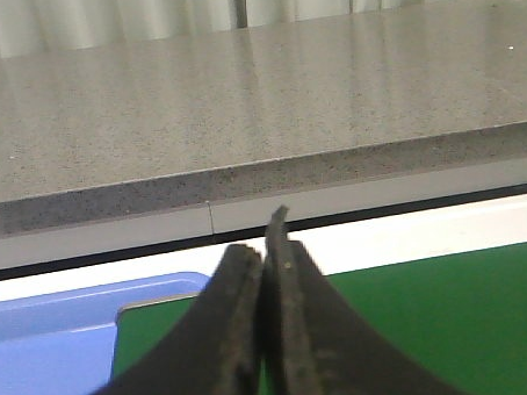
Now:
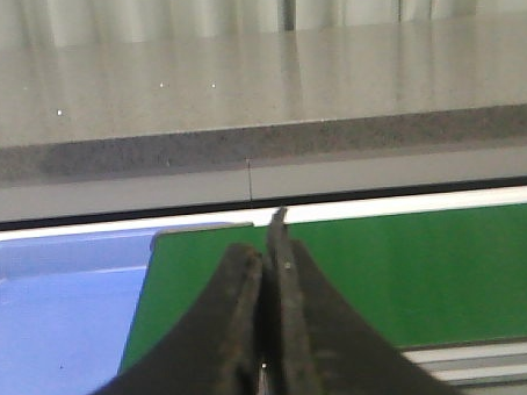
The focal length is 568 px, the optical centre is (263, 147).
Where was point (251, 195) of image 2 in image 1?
[213, 230]
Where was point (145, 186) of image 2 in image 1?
[107, 233]
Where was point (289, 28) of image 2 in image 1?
[242, 25]
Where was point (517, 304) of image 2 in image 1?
[464, 382]
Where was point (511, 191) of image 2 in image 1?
[461, 210]
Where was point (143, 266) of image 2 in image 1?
[111, 325]
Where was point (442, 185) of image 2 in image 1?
[397, 208]
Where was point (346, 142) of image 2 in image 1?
[303, 177]
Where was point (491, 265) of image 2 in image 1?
[441, 334]
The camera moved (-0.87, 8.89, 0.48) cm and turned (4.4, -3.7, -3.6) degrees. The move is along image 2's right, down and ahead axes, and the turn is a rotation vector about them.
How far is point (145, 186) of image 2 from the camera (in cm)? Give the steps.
In image 1: (107, 233)
Lens distortion: small
With the camera's turn undone = (107, 233) rotated by (-4.4, 3.7, 3.6) degrees = (138, 268)
Disparity in y = 268 − 186 = 82 px
Pixels from centre = 268 − 147 = 121 px
Depth = (focal length × move down − pixels from centre × move ahead) / disparity = (568 × 8.89 − 121 × 0.48) / 82 = (5049.52 − 58.08) / 82 = 4991.44 / 82 = 60.9 cm
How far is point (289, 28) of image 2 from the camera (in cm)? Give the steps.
In image 1: (242, 25)
Lens distortion: small
With the camera's turn undone = (242, 25) rotated by (-4.4, 3.7, 3.6) degrees = (285, 70)
Disparity in y = 70 − 28 = 42 px
Pixels from centre = 70 − 147 = -77 px
Depth = (focal length × move down − pixels from centre × move ahead) / disparity = (568 × 8.89 − (-77) × 0.48) / 42 = (5049.52 − (-36.96)) / 42 = 5086.48 / 42 = 121.1 cm
